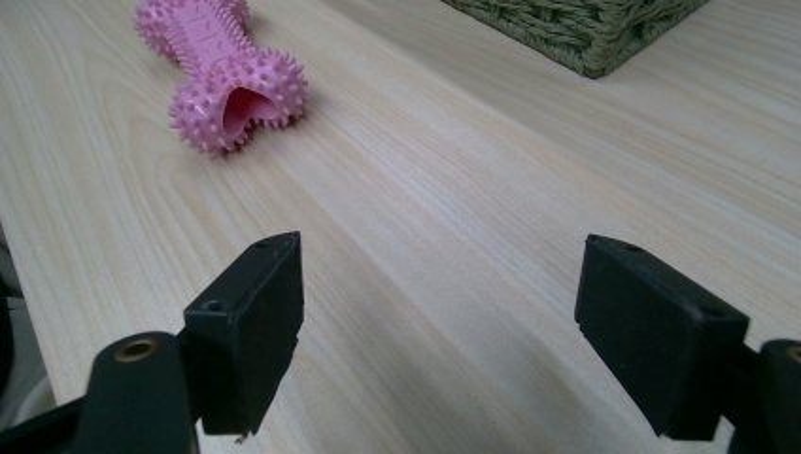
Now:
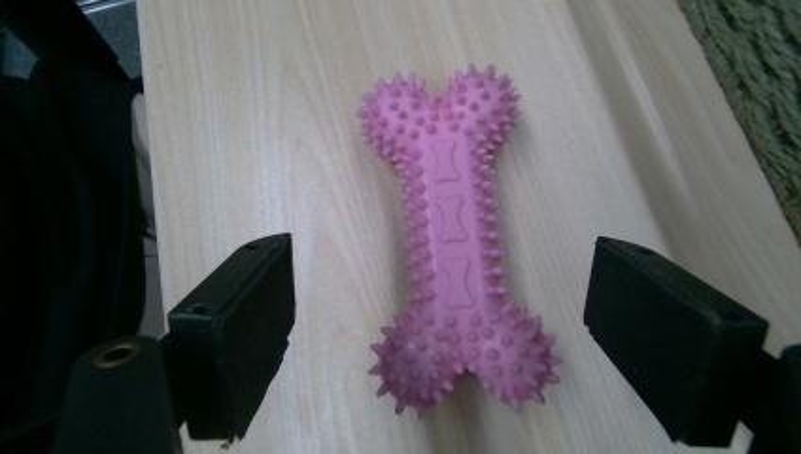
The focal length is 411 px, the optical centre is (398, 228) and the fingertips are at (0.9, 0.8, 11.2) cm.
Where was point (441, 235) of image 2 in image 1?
[197, 38]
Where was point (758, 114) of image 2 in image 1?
out of view
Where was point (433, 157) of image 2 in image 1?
[185, 15]
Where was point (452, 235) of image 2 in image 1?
[205, 35]
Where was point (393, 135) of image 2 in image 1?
[157, 18]
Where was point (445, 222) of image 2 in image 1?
[199, 33]
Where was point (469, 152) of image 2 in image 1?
[209, 7]
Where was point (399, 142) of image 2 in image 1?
[162, 20]
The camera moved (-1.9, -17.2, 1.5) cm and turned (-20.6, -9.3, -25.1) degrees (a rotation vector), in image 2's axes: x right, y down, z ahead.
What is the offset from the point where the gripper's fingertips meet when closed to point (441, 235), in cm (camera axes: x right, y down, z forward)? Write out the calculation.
Same point in image 1: (197, 38)
Lens distortion: small
Corrected for the turn = (197, 38) rotated by (20.6, 9.3, 25.1) degrees = (383, -246)
Disparity in y = -246 − 235 = -481 px
Pixels from centre = -246 − 228 = -474 px
Depth = (focal length × move down − pixels from centre × move ahead) / disparity = (411 × (-17.2) − (-474) × 1.5) / (-481) = (-7069.2 − (-711)) / (-481) = -6358.2 / (-481) = 13.2 cm
Right of the camera = (x − centre x) × depth / focal length = (441 − 398) × 13.2 / 411 = 1.4 cm
Down from the camera = (y − centre y) × depth / focal length = (235 − 228) × 13.2 / 411 = 0.2 cm
Offset = (right, down, depth) − fingertips = (1.4, 0.2, 13.2) − (0.9, 0.8, 11.2) = (0.5, -0.6, 2.0) cm
Is that point where the fingertips would close? no
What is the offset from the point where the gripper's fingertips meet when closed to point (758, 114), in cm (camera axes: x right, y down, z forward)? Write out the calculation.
Same point in image 1: out of view, so can't triangulate
Estimated depth ≈ 14.8 cm
Right of the camera = (x − centre x) × depth / focal length = (758 − 398) × 14.8 / 411 = 13.0 cm
Down from the camera = (y − centre y) × depth / focal length = (114 − 228) × 14.8 / 411 = -4.1 cm
Offset = (right, down, depth) − fingertips = (13.0, -4.1, 14.8) − (0.9, 0.8, 11.2) = (12.1, -4.9, 3.6) cm
Is that point where the fingertips would close? no
